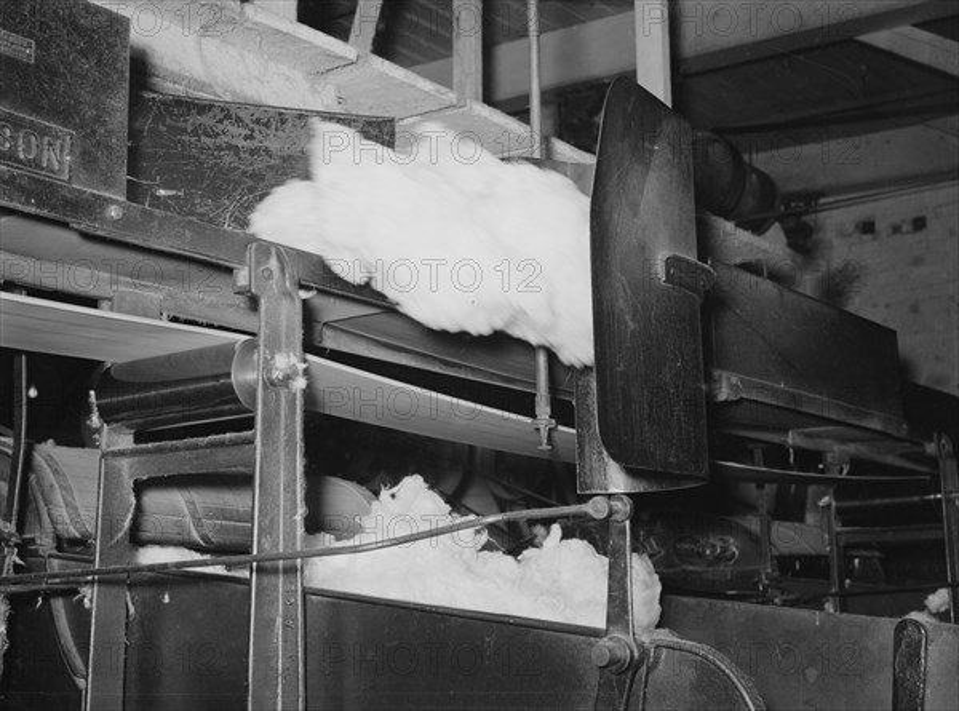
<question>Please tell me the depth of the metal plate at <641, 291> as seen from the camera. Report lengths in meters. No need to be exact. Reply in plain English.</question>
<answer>Along the camera's viewing axis, the metal plate at <641, 291> is 3.0 m out.</answer>
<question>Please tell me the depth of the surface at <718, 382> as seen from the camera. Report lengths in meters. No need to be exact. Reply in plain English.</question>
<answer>Along the camera's viewing axis, the surface at <718, 382> is 3.9 m out.</answer>
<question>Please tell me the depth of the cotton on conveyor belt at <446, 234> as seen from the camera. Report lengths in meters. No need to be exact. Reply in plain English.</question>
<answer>Along the camera's viewing axis, the cotton on conveyor belt at <446, 234> is 2.9 m out.</answer>
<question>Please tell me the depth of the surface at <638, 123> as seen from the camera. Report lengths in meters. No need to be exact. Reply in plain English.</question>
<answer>Along the camera's viewing axis, the surface at <638, 123> is 3.1 m out.</answer>
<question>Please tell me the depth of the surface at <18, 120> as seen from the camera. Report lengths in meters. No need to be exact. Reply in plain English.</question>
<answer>Along the camera's viewing axis, the surface at <18, 120> is 2.5 m out.</answer>
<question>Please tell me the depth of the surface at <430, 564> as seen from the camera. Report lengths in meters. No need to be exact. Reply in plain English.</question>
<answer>Along the camera's viewing axis, the surface at <430, 564> is 3.1 m out.</answer>
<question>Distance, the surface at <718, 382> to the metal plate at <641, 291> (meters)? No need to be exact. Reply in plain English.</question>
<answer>Straight-line distance, the surface at <718, 382> to the metal plate at <641, 291>: 0.9 m.</answer>
